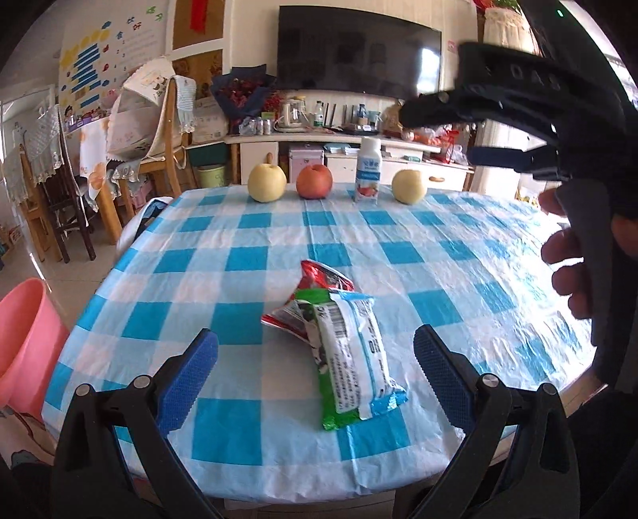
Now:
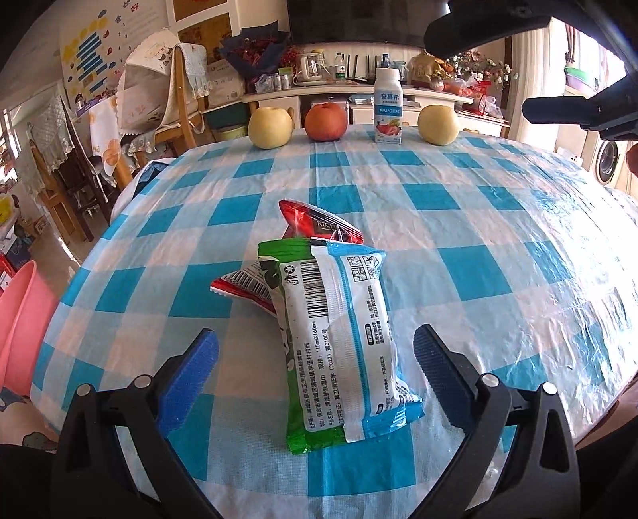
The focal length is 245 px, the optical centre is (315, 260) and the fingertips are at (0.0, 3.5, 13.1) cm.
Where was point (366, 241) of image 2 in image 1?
[356, 289]
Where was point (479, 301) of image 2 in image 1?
[438, 328]
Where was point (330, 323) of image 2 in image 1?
[348, 340]
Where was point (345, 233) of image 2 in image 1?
[343, 283]
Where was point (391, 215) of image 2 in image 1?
[373, 269]
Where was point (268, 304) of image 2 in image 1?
[301, 332]
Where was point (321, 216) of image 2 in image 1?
[328, 271]
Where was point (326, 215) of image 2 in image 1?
[331, 271]
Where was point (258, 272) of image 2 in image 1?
[296, 311]
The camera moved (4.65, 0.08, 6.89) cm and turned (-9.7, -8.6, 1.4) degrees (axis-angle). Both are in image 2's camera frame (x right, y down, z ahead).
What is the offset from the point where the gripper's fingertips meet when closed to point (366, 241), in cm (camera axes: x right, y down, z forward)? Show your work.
Same point in image 1: (356, 289)
Lens distortion: small
Without the rotation = (356, 289) rotated by (9.7, 8.6, -1.4) degrees = (395, 246)
Disparity in x = 395 - 366 = 29 px
Pixels from centre = 395 - 315 = 80 px
Depth = (focal length × move right - pixels from centre × move ahead) / disparity = (245 × 4.65 - 80 × 6.89) / 29 = (1139.25 - 551.2) / 29 = 588.05 / 29 = 20.3 cm
Right of the camera = (x - centre x) × depth / focal length = (366 - 315) × 20.3 / 245 = 4.2 cm
Down from the camera = (y - centre y) × depth / focal length = (241 - 260) × 20.3 / 245 = -1.6 cm
From the fingertips = (right, down, depth) - fingertips = (4.2, -1.6, 20.3) - (0.0, 3.5, 13.1) = (4.2, -5.1, 7.2) cm
Between the fingers? no
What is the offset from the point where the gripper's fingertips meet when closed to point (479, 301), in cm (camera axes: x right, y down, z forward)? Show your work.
Same point in image 1: (438, 328)
Lens distortion: too large to triangulate
Depth ≈ 15.0 cm
Right of the camera ≈ 12.2 cm
Down from the camera ≈ 3.0 cm
From the fingertips = (right, down, depth) - fingertips = (12.2, 3.0, 15.0) - (0.0, 3.5, 13.1) = (12.2, -0.5, 1.9) cm
Between the fingers? no
